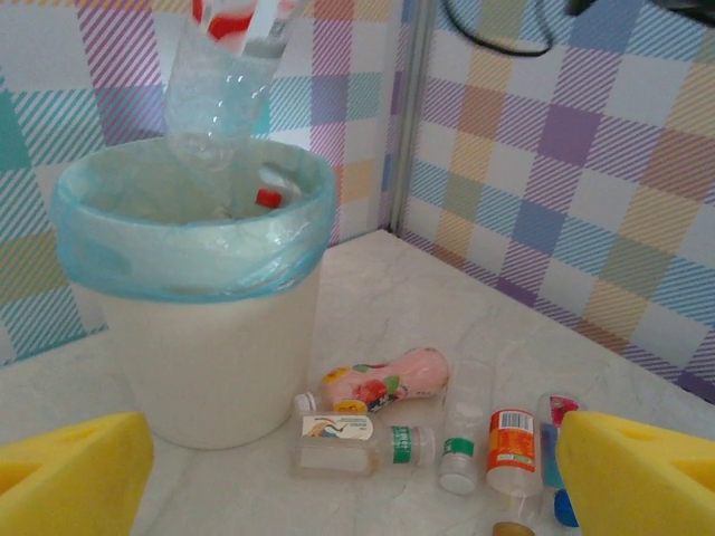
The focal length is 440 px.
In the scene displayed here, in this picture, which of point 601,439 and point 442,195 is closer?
point 601,439

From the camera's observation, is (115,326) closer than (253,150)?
Yes

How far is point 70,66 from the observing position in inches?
20.54

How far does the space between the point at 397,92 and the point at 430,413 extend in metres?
0.660

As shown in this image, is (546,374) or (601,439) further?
(546,374)

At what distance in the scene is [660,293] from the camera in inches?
27.81

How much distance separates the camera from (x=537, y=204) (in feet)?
2.681

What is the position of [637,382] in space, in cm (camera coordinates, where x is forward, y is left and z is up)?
(66.2, -43.6, -17.2)

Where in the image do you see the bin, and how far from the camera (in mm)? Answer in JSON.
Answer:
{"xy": [190, 335], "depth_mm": 392}

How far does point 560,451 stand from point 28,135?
2.107 feet

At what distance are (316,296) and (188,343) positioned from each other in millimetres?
151

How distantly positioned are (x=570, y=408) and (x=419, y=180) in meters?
0.614

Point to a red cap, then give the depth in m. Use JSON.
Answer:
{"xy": [268, 198], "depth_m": 0.558}

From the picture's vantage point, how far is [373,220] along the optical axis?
1.053 m

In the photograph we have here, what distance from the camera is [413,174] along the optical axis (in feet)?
3.318

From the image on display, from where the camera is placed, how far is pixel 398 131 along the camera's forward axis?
96.2 cm

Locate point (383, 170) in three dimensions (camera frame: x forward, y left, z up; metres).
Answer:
(0.998, -0.074, 0.226)

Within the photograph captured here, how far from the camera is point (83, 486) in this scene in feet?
0.233

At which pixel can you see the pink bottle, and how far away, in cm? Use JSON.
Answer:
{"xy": [392, 381], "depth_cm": 54.7}

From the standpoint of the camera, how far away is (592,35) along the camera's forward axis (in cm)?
67.0
